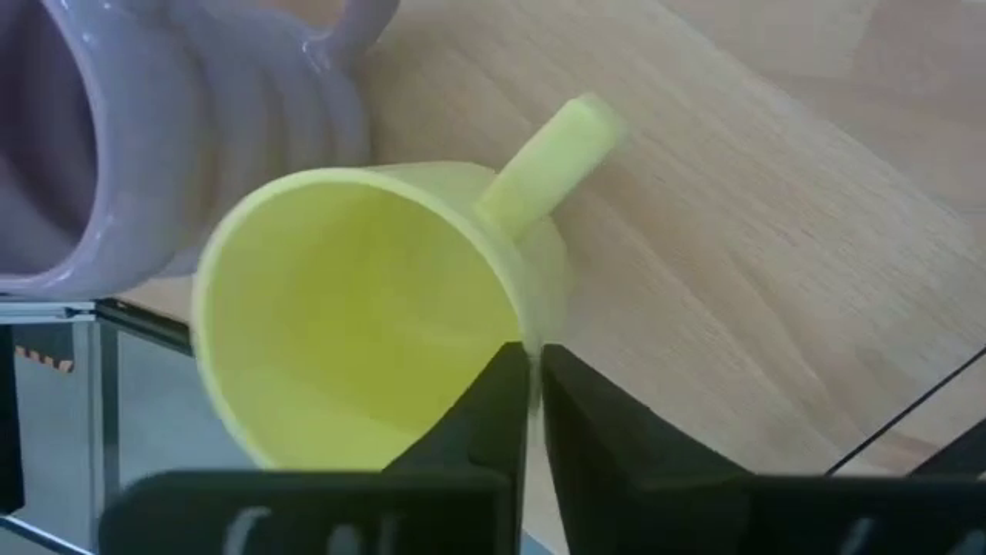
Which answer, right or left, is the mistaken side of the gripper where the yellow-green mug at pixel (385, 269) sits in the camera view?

right

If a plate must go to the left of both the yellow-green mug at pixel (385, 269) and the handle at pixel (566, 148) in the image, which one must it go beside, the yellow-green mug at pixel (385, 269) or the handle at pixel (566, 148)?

the yellow-green mug

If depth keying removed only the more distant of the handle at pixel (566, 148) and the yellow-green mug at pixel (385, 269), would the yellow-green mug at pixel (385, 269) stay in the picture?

no

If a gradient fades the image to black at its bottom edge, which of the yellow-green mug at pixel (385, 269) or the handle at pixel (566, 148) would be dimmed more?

the yellow-green mug

